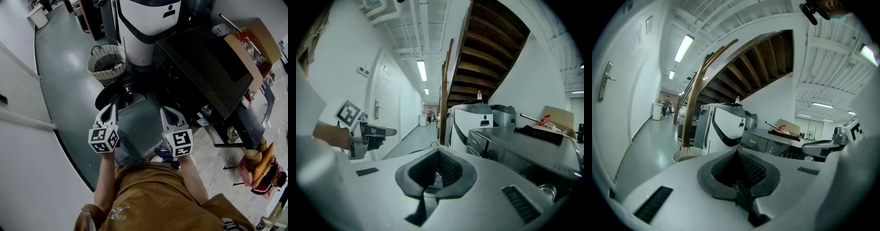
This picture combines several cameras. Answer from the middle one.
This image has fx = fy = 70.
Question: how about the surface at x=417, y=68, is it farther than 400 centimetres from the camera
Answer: No

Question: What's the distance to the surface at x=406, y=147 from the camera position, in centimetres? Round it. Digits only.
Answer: 158

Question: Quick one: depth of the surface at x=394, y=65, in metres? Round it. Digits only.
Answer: 1.29

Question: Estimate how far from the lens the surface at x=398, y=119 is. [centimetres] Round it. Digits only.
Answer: 180

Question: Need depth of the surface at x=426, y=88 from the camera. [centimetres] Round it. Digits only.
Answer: 369

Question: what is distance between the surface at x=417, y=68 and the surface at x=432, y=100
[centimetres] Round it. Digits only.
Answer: 207

